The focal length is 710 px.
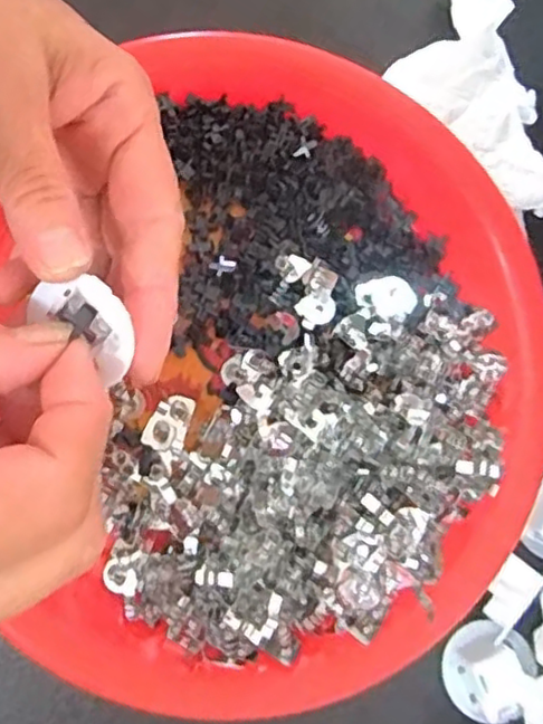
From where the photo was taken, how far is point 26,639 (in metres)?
0.25

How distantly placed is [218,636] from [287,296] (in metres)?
0.12

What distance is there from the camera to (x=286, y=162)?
272mm

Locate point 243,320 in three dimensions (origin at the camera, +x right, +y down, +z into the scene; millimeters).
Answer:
(-13, -18, 274)

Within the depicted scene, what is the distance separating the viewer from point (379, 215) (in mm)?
285

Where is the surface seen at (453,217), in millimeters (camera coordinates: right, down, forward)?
(66, -58, 285)

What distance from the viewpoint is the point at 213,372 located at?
0.28 metres

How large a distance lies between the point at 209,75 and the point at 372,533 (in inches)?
6.89

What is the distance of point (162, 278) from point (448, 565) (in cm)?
14.8

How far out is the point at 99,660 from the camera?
25.6cm

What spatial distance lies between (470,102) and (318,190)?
72 millimetres

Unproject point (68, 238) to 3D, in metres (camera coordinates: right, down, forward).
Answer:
(-0.053, -0.032, 0.175)

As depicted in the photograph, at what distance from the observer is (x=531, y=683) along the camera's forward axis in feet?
0.96

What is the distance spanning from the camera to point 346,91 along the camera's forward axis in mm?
268

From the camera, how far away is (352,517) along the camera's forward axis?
27.3cm

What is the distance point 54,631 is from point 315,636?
8.8 centimetres

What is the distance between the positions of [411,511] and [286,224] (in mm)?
109

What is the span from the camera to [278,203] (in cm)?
27.5
